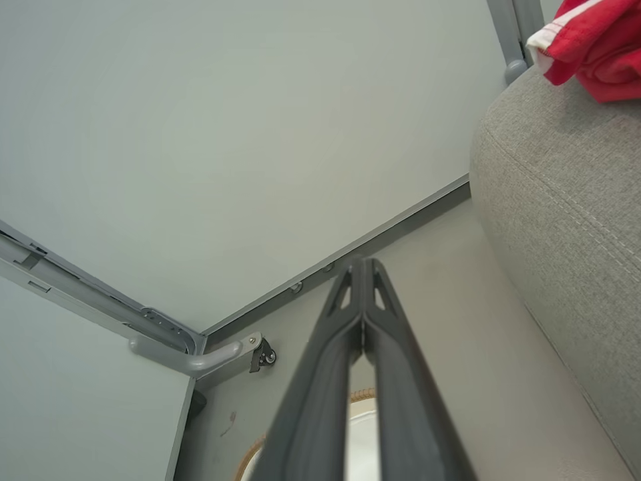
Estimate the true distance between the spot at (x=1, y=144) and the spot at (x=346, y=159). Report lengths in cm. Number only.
60.3
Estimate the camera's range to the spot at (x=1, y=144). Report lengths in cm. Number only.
58.4
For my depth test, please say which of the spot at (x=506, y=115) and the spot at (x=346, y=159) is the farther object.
spot at (x=346, y=159)
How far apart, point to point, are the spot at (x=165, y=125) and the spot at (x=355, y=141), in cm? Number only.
33.6
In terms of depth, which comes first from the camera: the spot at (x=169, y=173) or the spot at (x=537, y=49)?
spot at (x=537, y=49)
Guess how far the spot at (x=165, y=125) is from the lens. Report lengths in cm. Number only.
58.6
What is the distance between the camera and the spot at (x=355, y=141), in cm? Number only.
61.9
